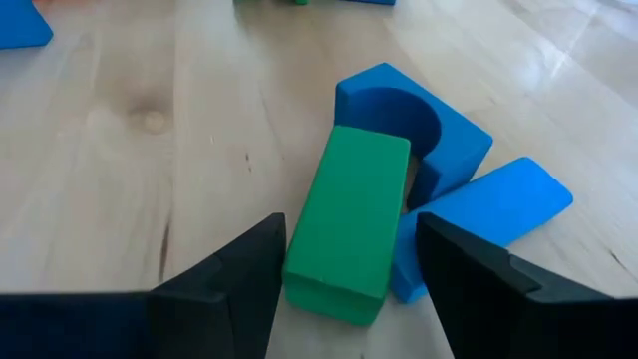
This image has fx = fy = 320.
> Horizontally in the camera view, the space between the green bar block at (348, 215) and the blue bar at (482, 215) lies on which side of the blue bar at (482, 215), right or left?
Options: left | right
left
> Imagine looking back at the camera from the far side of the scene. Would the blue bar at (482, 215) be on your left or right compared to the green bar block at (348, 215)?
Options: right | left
left
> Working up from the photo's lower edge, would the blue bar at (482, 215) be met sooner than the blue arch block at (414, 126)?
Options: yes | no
yes
